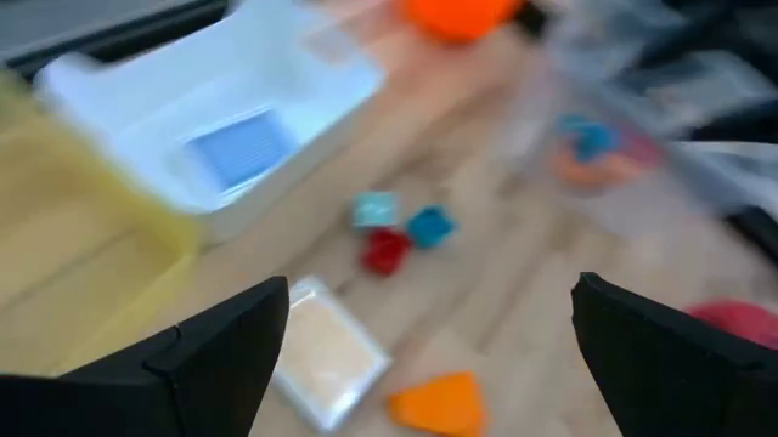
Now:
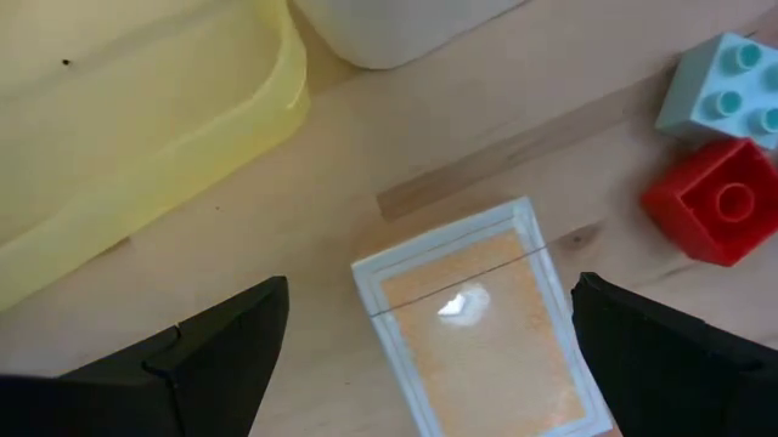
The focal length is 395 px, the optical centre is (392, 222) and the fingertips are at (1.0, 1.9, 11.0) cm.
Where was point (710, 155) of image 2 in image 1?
[378, 233]
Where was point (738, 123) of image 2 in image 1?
[381, 219]
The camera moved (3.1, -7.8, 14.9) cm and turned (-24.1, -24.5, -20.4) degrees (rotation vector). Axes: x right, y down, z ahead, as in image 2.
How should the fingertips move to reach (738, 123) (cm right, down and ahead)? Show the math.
Match in image 1: (381, 219)
Lens distortion: small
With the camera's turn undone = (381, 219) rotated by (24.1, 24.5, 20.4) degrees = (602, 64)
Disparity in x = 602 - 738 = -136 px
Pixels from centre = 602 - 392 = 210 px
Depth = (focal length * move right - pixels from centre * move ahead) / disparity = (395 * 3.1 - 210 * 14.9) / (-136) = (1224.5 - 3129) / (-136) = -1904.5 / (-136) = 14.0 cm
Right of the camera ~ 12.4 cm
Down from the camera ~ -3.6 cm
Offset = (right, down, depth) - fingertips = (12.4, -3.6, 14.0) - (1.0, 1.9, 11.0) = (11.4, -5.5, 3.0) cm
Would the fingertips close on that exact spot? no
